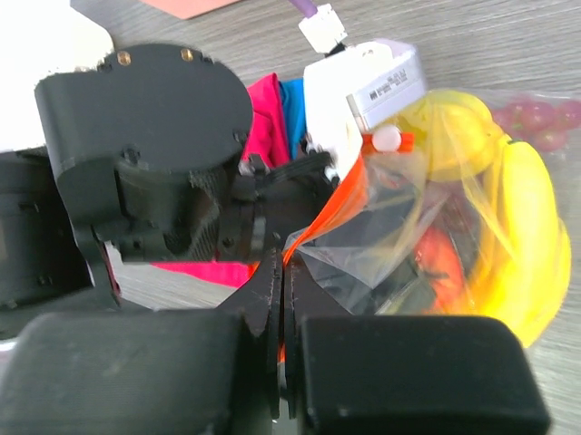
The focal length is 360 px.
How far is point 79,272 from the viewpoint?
168 mm

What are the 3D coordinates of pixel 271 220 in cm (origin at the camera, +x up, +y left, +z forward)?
(-0.2, 1.1, 19.1)

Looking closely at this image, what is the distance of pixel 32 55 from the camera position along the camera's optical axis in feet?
2.077

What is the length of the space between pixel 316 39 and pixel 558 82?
190 mm

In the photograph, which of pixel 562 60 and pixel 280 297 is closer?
pixel 280 297

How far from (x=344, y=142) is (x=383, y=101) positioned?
2.6 cm

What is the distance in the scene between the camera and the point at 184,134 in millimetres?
123

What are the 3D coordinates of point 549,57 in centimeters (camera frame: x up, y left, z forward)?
(11.7, -18.9, 25.8)

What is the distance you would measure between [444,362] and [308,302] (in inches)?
2.31

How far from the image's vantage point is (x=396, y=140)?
19.8cm

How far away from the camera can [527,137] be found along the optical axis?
0.872 ft

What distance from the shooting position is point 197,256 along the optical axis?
0.184 meters

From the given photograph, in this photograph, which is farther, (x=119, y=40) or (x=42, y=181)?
(x=119, y=40)

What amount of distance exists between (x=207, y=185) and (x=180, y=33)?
0.464 m

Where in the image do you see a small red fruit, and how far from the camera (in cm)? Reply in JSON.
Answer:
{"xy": [536, 122], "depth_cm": 26.3}

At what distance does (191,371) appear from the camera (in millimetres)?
32

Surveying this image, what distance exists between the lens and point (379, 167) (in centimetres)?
20.1

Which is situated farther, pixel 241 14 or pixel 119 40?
pixel 119 40
